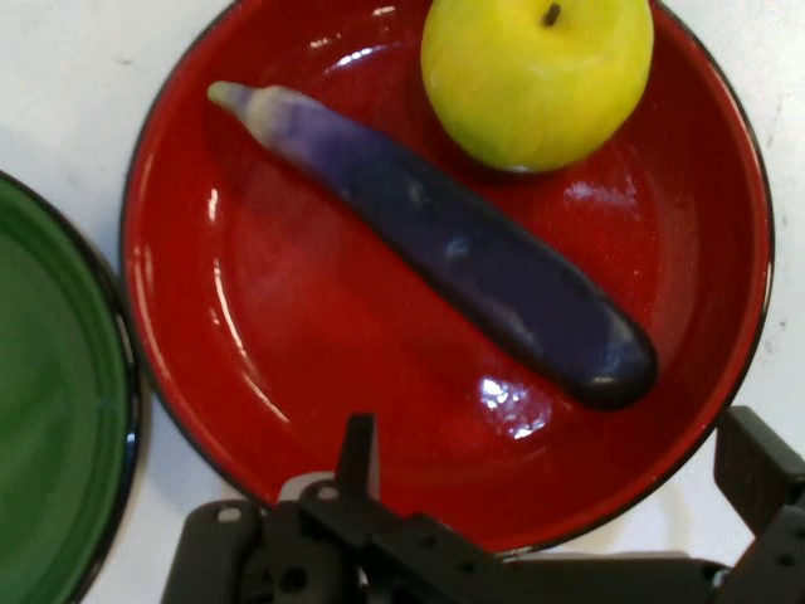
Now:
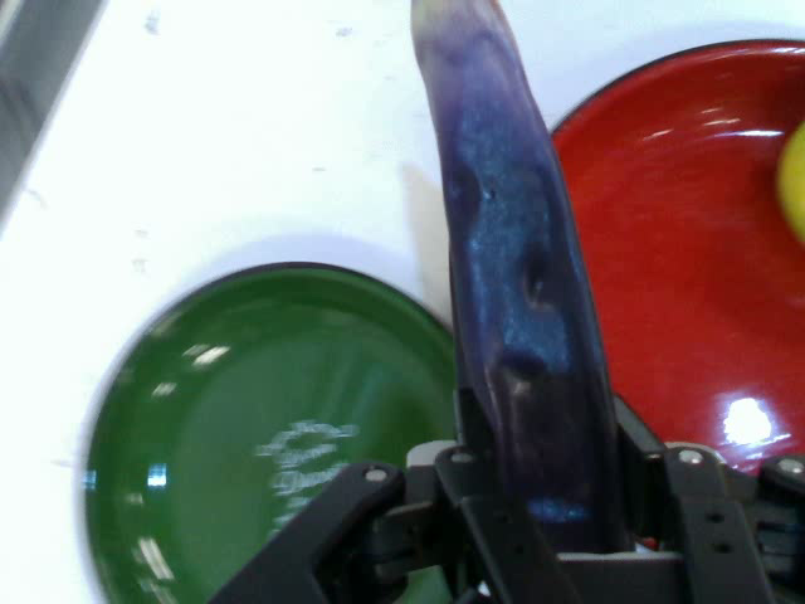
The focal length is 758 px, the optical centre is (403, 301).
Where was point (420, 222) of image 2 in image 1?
[76, 110]
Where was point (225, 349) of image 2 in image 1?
out of view
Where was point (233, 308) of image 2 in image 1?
out of view
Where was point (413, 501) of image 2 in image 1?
moved
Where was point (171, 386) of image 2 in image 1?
out of view
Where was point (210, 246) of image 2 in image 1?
out of view
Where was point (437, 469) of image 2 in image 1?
on the gripper
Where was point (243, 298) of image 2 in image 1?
out of view
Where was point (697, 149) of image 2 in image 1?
[404, 53]
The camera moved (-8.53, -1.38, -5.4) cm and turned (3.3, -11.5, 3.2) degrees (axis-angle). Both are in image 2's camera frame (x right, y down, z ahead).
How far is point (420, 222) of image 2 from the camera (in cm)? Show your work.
Match in image 1: (76, 110)
Lens distortion: small
With the camera's turn undone = (76, 110) rotated by (-3.3, 11.5, -3.2) degrees = (239, 179)
Shift in x = 239 - 420 = -181 px
Pixels from centre = 239 - 403 = -164 px
Depth = (focal length * move right - pixels from centre * move ahead) / shift = (758 * (-8.53) - (-164) * (-5.4)) / (-181) = (-6465.74 - 885.6) / (-181) = -7351.34 / (-181) = 40.6 cm
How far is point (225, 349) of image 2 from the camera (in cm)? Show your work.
Match in image 1: out of view, so can't triangulate
Depth ≈ 41.6 cm
